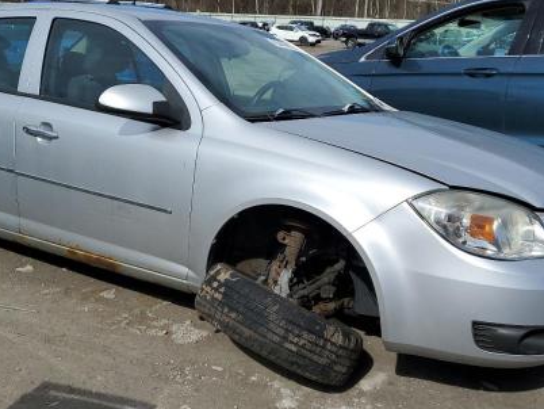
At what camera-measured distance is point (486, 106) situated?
556 centimetres

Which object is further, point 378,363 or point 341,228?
point 378,363

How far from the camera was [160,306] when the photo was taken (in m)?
3.81

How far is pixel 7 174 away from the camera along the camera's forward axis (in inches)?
151

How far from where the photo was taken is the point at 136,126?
338 cm

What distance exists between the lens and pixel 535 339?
283 centimetres

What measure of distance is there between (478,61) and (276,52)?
2.17 metres

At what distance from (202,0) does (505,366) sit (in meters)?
67.6

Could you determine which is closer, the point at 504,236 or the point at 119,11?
the point at 504,236

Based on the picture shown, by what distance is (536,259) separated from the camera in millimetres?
2814

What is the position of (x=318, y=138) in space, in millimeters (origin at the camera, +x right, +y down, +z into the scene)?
(201, -286, 3130)

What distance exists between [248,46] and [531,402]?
2286 millimetres

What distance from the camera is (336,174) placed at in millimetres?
2927

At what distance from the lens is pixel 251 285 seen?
3.10 metres

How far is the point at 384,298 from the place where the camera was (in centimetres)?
284

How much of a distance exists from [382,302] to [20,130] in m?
2.12

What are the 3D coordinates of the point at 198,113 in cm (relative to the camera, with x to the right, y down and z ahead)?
(-34, -42, 327)

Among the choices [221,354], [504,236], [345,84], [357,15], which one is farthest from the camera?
[357,15]

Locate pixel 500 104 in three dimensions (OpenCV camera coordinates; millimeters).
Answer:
(1701, -746, 5484)

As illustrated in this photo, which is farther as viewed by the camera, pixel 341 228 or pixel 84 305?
pixel 84 305

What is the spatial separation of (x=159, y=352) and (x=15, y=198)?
1.25 m

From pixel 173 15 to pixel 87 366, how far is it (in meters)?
1.98

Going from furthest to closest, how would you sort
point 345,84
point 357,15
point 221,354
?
point 357,15 > point 345,84 > point 221,354
